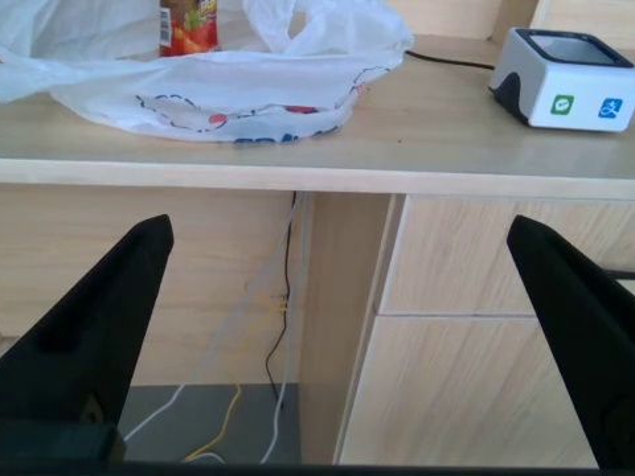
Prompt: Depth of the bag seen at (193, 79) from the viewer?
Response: 30.9 cm.

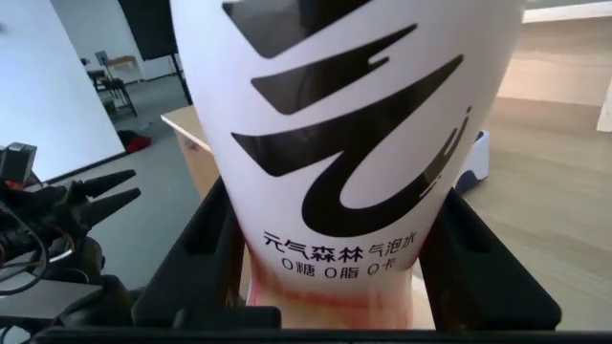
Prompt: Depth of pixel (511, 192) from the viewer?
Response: 37.5 cm.

